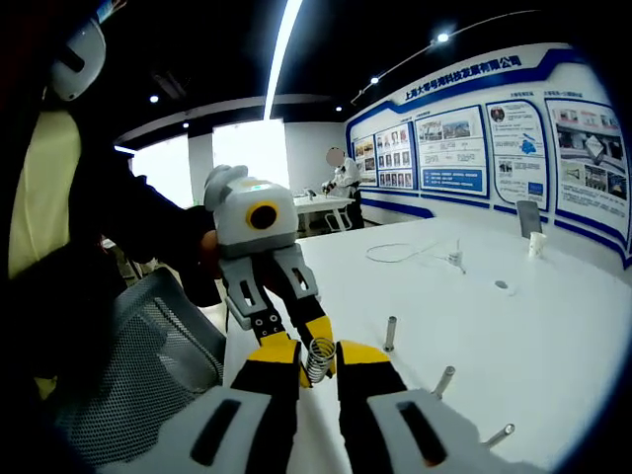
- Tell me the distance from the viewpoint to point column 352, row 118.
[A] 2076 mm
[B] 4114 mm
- [B] 4114 mm
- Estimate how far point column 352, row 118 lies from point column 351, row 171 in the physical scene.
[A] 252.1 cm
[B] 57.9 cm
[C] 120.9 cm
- [A] 252.1 cm
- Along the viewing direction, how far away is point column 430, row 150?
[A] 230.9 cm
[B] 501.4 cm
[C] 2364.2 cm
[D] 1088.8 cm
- [A] 230.9 cm
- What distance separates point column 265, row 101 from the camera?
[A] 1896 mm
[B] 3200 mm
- [B] 3200 mm
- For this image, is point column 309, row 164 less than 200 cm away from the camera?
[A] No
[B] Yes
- [A] No
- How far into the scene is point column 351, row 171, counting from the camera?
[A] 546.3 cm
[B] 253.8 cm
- [B] 253.8 cm
